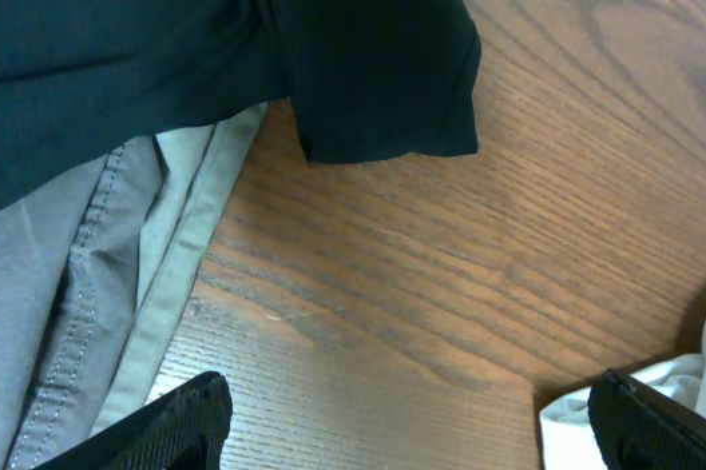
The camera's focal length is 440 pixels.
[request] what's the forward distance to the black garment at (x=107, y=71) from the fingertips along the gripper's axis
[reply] Around 9.6 cm forward.
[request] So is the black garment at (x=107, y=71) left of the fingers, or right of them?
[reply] Easy: left.
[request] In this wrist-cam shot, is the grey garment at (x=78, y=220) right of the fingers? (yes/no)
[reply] no
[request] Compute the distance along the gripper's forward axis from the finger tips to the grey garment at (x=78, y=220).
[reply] Around 7.8 cm forward.
